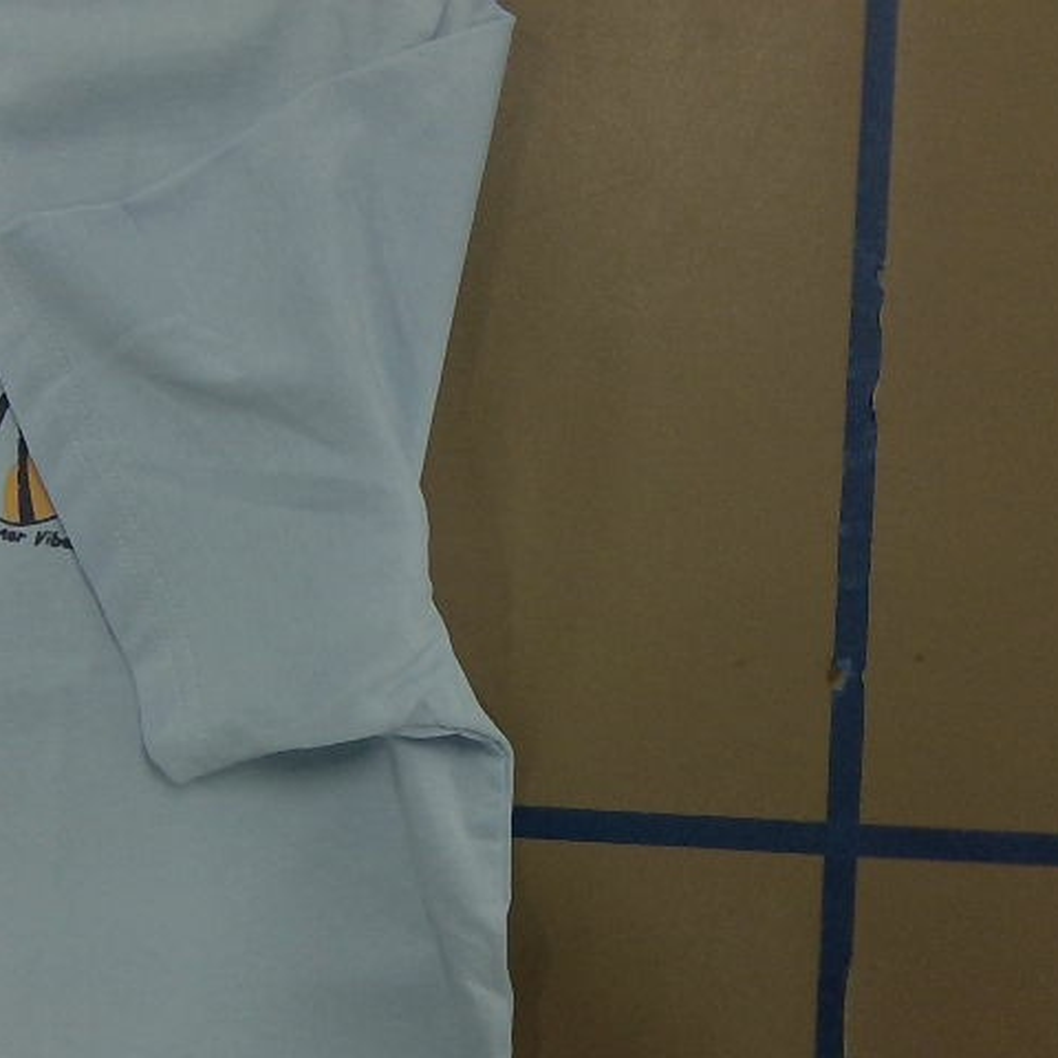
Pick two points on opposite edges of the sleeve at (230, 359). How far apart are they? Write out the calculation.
Real span ≈ 19.5 cm
Endpoints: (229, 763), (231, 140)
Span in the image = sqrt((231 - 229)^2 + (763 - 140)^2) = 623 px
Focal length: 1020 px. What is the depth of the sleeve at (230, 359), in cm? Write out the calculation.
Depth = focal length * real span / span in the image = 1020 * 19.5 / 623 = 31.9 cm
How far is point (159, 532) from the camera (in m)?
0.316
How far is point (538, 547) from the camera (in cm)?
31.6
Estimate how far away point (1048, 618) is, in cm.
31.2
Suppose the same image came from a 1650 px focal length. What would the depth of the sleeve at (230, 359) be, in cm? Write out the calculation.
Depth = focal length * real span / span in the image = 1650 * 19.5 / 623 = 51.6 cm
